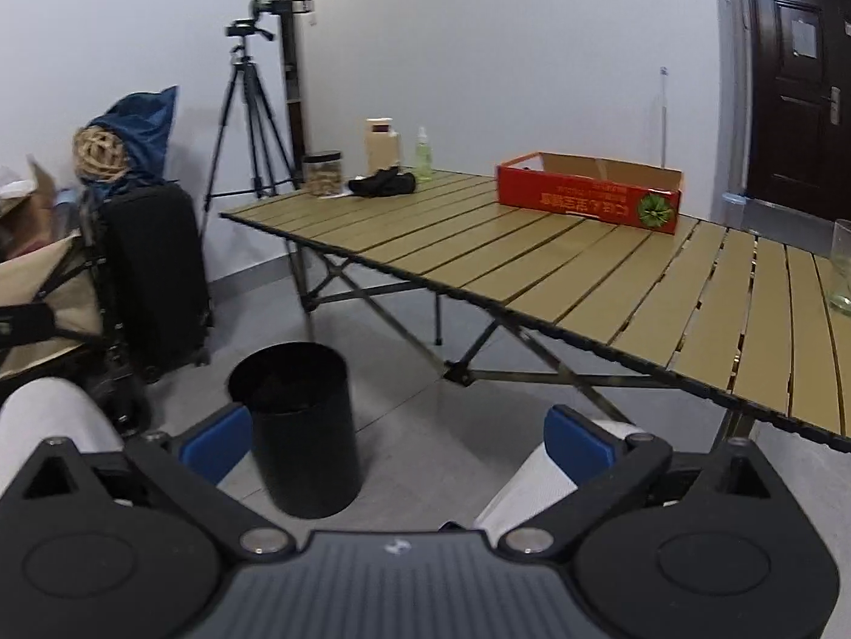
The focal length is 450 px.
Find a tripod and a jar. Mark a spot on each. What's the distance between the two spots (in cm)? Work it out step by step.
Tripod: at (250, 107), depth ≈ 125.5 cm
Jar: at (322, 171), depth ≈ 93.3 cm
Difference across the image ≈ 43.8 cm
Depth difference = 125.5 − 93.3 = 32.2 cm
Distance = √(difference across the image² + depth difference²) = √(43.8² + 32.2²) = 54.4 cm
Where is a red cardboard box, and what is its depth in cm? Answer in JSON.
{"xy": [585, 199], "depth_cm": 69.1}
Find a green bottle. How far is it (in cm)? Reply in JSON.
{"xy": [423, 154], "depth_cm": 101.6}
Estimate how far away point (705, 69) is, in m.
1.300
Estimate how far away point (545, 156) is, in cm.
92.0
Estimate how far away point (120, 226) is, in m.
1.013
